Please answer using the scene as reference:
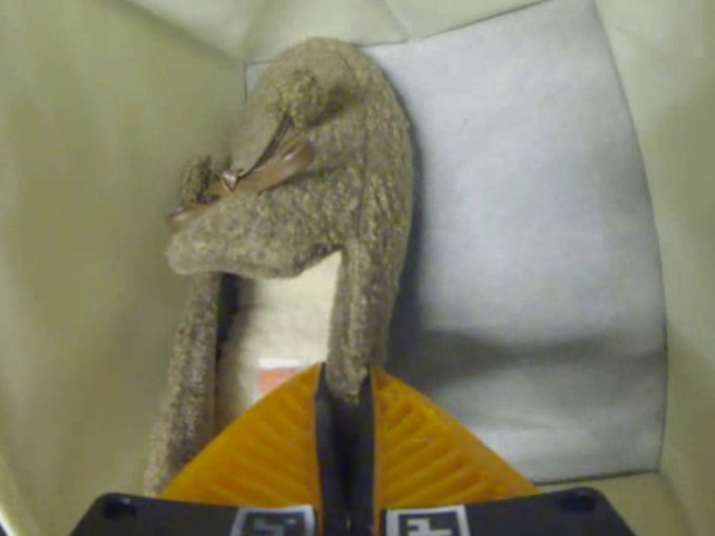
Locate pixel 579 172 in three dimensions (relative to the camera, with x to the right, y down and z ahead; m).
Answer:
(0.087, -0.040, 0.178)

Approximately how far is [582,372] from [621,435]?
42 millimetres

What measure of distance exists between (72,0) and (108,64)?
1.19 inches

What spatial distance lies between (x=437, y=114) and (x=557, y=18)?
7.1 cm

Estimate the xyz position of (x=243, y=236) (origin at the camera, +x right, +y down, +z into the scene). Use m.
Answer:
(-0.034, -0.010, 0.144)

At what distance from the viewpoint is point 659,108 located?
0.439 ft

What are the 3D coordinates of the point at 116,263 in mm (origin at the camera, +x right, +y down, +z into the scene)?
(-79, 1, 151)

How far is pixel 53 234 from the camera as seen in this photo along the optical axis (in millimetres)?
127

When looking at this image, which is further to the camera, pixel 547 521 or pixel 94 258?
pixel 94 258

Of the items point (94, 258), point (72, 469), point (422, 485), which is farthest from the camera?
point (94, 258)

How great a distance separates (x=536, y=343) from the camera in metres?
0.197

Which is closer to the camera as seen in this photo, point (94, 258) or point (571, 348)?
point (94, 258)

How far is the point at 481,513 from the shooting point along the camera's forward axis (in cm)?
7.3

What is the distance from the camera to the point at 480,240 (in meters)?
0.201

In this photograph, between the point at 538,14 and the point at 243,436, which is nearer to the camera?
the point at 243,436

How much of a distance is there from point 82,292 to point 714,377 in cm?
19.8

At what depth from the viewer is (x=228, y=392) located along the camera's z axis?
157mm

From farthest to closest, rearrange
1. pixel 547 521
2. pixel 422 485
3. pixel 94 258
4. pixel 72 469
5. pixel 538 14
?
pixel 538 14, pixel 94 258, pixel 72 469, pixel 422 485, pixel 547 521

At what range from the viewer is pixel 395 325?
0.728 ft

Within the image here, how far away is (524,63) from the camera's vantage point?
0.587 ft

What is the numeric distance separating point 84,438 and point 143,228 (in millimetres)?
85

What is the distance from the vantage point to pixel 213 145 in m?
0.200

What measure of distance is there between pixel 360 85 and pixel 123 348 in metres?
0.135
